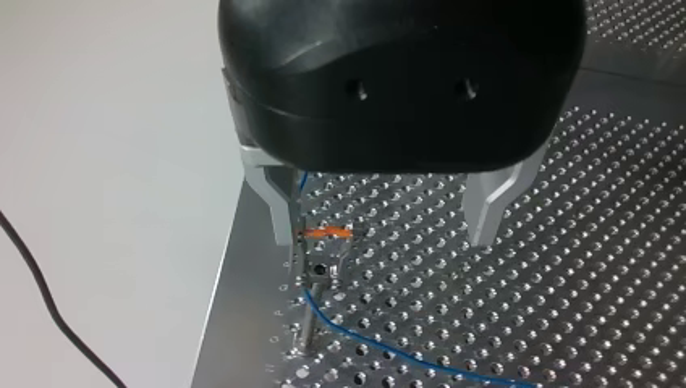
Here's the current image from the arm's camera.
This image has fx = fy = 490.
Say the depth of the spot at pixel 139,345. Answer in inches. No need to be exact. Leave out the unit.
13
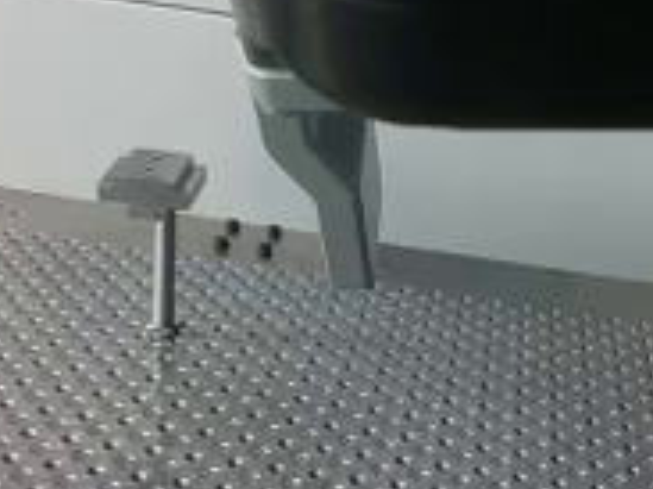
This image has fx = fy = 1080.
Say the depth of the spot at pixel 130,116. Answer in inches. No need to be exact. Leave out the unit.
50
